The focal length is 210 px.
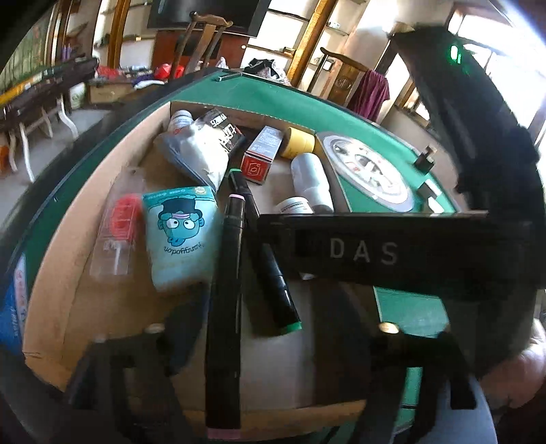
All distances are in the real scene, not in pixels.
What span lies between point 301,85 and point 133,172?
226.9cm

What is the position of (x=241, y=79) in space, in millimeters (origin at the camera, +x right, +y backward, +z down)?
(-95, -523, -466)

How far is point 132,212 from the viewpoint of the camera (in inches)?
5.02

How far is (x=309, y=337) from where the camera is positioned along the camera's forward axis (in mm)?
128

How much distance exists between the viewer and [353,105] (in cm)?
113.3

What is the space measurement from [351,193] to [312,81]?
1.257 meters

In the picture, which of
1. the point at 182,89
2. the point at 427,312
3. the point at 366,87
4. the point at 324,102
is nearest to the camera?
the point at 427,312

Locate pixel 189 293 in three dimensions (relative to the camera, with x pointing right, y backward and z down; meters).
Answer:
(-0.052, -0.119, 0.040)

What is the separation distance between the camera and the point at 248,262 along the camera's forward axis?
149 millimetres

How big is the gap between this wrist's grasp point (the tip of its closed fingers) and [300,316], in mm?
33

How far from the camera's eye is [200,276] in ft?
0.373

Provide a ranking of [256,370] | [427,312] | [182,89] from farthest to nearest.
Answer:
[182,89] > [427,312] > [256,370]

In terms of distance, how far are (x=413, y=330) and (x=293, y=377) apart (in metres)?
0.140

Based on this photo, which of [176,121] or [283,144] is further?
[283,144]

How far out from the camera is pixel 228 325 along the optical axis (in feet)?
0.263

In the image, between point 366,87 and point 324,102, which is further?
point 366,87

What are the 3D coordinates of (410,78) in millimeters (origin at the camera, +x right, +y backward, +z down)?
(1375, -1336, -1506)

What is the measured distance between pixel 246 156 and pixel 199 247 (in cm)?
10.5

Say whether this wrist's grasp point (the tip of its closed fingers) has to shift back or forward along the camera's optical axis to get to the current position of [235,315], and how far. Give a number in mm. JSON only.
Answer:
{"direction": "back", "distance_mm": 45}

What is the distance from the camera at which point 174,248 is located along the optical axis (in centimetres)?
11.2

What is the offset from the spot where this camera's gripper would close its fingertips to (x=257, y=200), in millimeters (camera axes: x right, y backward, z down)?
(-13, -60, -61)

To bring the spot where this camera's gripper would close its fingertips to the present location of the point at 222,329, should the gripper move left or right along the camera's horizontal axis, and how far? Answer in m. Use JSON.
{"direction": "left", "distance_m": 0.021}

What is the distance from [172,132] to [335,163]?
0.243 meters

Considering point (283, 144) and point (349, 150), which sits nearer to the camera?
point (283, 144)

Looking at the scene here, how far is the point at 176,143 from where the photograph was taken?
0.485ft

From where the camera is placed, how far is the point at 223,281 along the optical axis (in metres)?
0.098

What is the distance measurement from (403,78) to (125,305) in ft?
7.832
